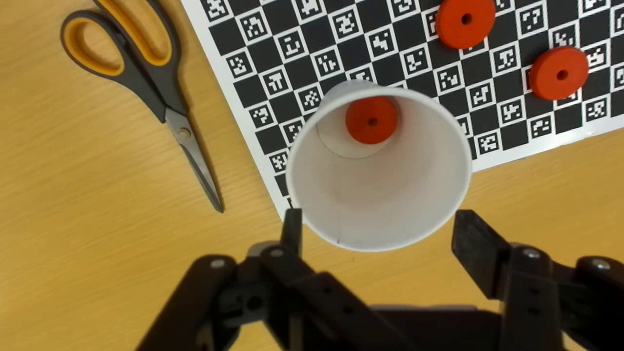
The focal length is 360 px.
Report the depth value at the checkerboard at column 253, row 88. Roughly is fine. -> Its depth is about 0.26 m.
Check: the white cup at column 385, row 195 nearer than 0.1 m to camera? (Y/N) -> N
From the camera's point of view, is the orange token at column 360, row 127 or point column 528, row 323 farther away? -> The orange token at column 360, row 127 is farther.
At what distance from the camera does point column 283, row 128 appear? Roughly is fine. -> It's roughly 0.28 m from the lens.
For this image, determine the depth of point column 40, row 251. Roughly is fine. -> Approximately 0.35 m.
Compare the depth of point column 257, row 53 and point column 173, row 249; which is closer to the camera? -> Point column 257, row 53, it seems.
From the camera, how far is point column 596, row 51? Roughly is fine. -> 0.25 m or so.
Please determine how far apart the white cup at column 385, row 195 and point column 596, row 51 are. Roughly is fine. -> Just about 0.18 m.
